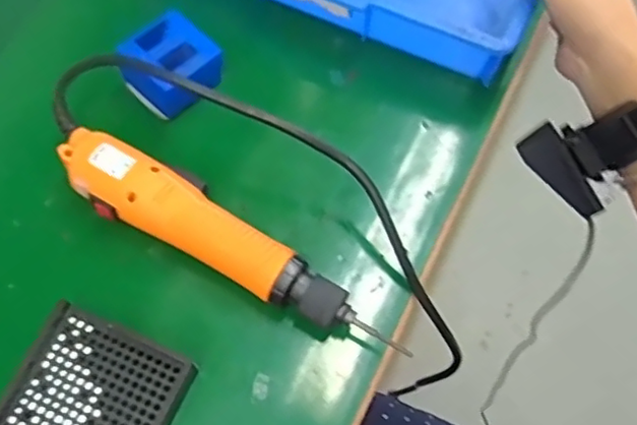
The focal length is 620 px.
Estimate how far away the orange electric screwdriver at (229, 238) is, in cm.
38.9
